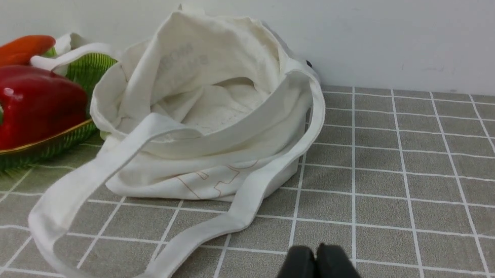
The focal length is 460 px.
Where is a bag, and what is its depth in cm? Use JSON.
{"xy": [204, 121], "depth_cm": 46.8}
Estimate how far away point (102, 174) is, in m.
0.266
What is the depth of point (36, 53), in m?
0.443
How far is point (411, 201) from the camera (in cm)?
39.3
